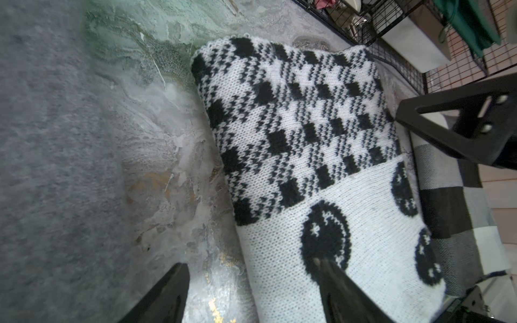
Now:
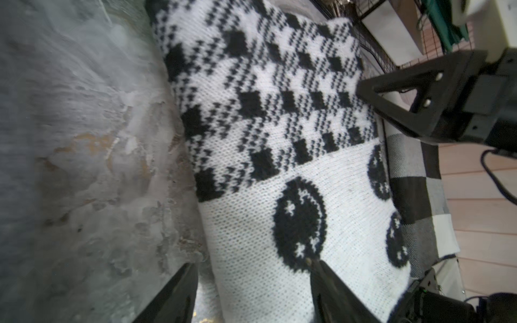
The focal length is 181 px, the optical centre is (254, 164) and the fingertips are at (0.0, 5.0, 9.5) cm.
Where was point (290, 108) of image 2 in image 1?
[312, 139]
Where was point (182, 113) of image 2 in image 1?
[222, 153]
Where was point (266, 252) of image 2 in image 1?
[295, 269]
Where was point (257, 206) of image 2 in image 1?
[286, 230]
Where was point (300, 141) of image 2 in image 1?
[322, 168]
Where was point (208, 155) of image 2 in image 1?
[244, 187]
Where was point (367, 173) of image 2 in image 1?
[390, 190]
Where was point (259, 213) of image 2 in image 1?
[288, 236]
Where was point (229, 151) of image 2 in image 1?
[262, 184]
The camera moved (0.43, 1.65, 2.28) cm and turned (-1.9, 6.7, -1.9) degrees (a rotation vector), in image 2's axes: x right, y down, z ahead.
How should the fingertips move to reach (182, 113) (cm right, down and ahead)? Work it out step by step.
Same point in image 1: (222, 153)
Lens distortion: small
With the camera's turn undone = (222, 153) rotated by (1.9, -6.7, 1.9) degrees = (200, 145)
Shift in y = 145 - 113 = 32 px
Pixels from centre = 145 - 164 = -19 px
Depth = (focal length × move down - pixels from centre × move ahead) / shift = (181 × 1.65 - (-19) × 2.28) / 32 = (298.65 - (-43.32)) / 32 = 341.97 / 32 = 10.7 cm
Right of the camera ≈ -4.3 cm
Down from the camera ≈ -2.8 cm
From the fingertips = (right, down, depth) - fingertips = (-4.3, -2.8, 10.7) - (0.0, 5.0, 9.5) = (-4.3, -7.8, 1.2) cm
Between the fingers? no
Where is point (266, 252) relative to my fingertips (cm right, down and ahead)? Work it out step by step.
Same point in image 1: (295, 269)
Lens distortion: small
With the camera's turn undone = (295, 269) rotated by (1.9, -6.7, 1.9) degrees = (269, 260)
Shift in y = 260 - 252 = 8 px, too small to triangulate
Depth by eye ≈ 11.7 cm
Right of the camera ≈ 0.7 cm
Down from the camera ≈ 5.4 cm
From the fingertips = (right, down, depth) - fingertips = (0.7, 5.4, 11.7) - (0.0, 5.0, 9.5) = (0.7, 0.4, 2.2) cm
Between the fingers? no
